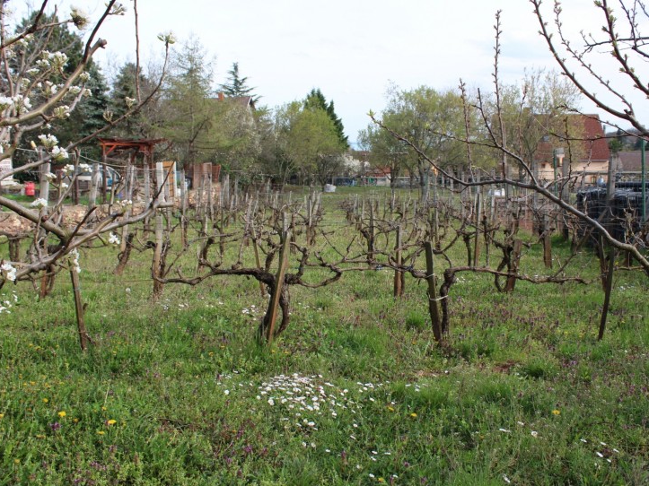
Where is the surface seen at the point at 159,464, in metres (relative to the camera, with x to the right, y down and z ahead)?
(-0.92, 1.24, 3.23)

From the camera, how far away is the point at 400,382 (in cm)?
435

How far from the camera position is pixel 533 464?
3.37 meters

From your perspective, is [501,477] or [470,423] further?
[470,423]

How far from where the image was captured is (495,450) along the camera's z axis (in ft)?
11.0

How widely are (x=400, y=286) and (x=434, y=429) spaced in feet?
12.8

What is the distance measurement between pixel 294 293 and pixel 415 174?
3895 centimetres

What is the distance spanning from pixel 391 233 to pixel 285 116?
31324 mm

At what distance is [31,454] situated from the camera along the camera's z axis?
3.20 m

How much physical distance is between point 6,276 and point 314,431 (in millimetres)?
2273

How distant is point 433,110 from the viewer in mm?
38902

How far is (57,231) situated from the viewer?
7.37ft

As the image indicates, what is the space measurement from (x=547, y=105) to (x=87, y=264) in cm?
2583

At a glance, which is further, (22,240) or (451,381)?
(22,240)

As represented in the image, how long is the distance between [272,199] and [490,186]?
865cm

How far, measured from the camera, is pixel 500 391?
168 inches

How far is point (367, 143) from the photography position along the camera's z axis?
1712 inches

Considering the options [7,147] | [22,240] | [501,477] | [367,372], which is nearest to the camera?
[7,147]

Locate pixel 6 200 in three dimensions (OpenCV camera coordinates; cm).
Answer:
(-113, -15, 208)

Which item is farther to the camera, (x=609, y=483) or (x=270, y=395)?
(x=270, y=395)

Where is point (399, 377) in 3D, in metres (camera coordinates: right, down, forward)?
(0.61, 1.10, 4.69)

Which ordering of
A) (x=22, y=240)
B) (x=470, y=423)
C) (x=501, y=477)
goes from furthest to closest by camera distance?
(x=22, y=240) → (x=470, y=423) → (x=501, y=477)

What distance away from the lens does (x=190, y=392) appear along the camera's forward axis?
4090 millimetres
